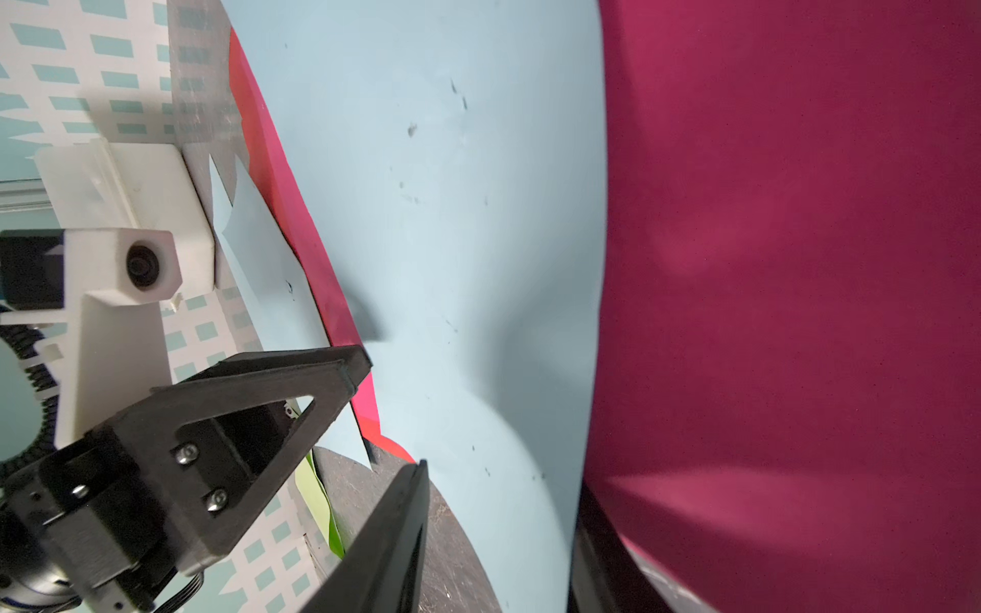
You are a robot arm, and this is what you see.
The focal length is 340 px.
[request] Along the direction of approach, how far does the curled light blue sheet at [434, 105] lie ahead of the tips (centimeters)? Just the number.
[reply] 2.9
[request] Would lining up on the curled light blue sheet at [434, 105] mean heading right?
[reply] no
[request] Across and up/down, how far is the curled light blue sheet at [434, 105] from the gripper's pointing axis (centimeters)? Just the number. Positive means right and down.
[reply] -1.2, -8.9
